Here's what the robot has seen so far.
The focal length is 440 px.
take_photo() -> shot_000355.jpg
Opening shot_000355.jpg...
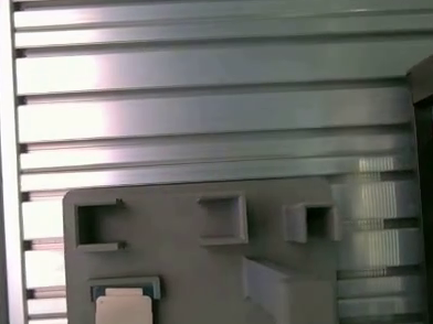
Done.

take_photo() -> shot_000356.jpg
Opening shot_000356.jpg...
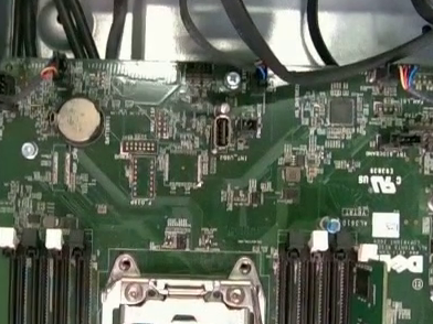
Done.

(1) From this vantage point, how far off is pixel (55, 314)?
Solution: 18.8 cm.
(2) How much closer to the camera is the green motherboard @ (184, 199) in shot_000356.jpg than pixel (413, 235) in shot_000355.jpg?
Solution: 17.4 cm.
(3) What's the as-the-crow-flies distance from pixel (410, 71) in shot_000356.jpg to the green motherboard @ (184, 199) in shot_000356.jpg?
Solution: 11.3 cm.
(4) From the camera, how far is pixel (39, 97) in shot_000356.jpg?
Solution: 20.2 cm.
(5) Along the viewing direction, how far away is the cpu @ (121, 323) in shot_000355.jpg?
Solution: 31.9 cm.
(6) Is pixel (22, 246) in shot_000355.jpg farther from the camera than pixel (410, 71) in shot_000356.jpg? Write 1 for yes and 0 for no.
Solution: 1
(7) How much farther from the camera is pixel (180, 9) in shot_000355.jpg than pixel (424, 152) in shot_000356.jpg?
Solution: 16.0 cm.
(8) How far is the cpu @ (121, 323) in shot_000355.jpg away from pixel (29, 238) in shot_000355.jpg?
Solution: 10.4 cm.
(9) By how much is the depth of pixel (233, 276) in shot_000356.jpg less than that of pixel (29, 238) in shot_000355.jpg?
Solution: 13.9 cm.
